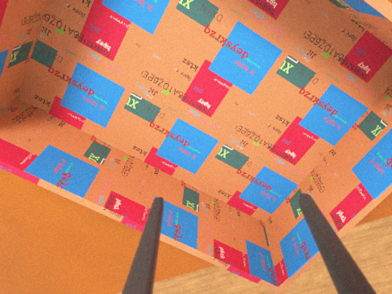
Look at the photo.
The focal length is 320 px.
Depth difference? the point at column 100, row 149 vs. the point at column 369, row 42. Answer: 3.4 centimetres
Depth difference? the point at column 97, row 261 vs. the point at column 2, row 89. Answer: 11.9 centimetres
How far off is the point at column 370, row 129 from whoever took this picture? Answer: 23.0 centimetres
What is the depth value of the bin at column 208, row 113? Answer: 25.1 centimetres
